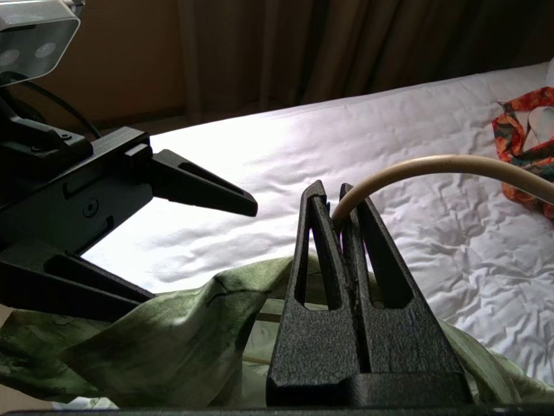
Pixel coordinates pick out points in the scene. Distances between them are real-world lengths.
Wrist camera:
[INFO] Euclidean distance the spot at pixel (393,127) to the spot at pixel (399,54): 82.3cm
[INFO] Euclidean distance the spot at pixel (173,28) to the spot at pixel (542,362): 136.8cm
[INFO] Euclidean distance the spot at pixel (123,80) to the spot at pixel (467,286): 131.5cm
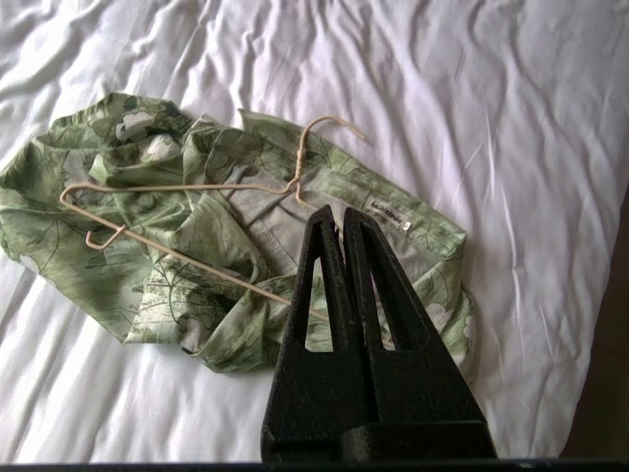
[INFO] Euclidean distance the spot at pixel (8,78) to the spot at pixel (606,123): 71.4cm
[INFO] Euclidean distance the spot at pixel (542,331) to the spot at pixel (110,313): 47.1cm
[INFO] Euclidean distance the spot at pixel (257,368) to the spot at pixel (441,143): 33.3cm
